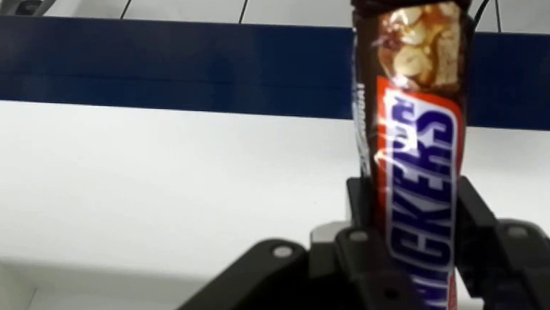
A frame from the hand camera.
Question: Which one is more distant from the lens: the spot at pixel [499, 305] or the spot at pixel [396, 133]?
Answer: spot at pixel [396, 133]

Question: The purple snack seen at [420, 147] is how far from the camera? Measure in centimetres. Number only.
Answer: 13.8

Question: What's the camera's distance to the spot at pixel [359, 108]? Measure in centimetres. Number only.
Answer: 14.6

Question: How far does the camera sit from the spot at pixel [60, 54]? Measure in centimetres. Number only.
Answer: 33.0

